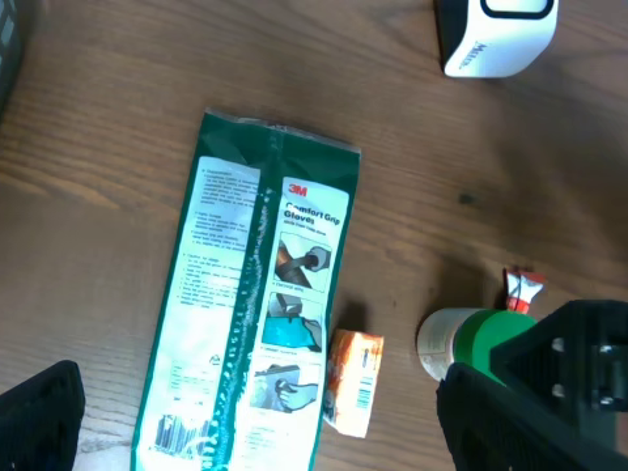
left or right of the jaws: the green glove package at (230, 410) left
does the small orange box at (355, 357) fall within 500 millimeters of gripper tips Yes
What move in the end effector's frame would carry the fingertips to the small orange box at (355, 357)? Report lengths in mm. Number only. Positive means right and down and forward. (74, 152, 177)
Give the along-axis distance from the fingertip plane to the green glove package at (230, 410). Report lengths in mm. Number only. 152
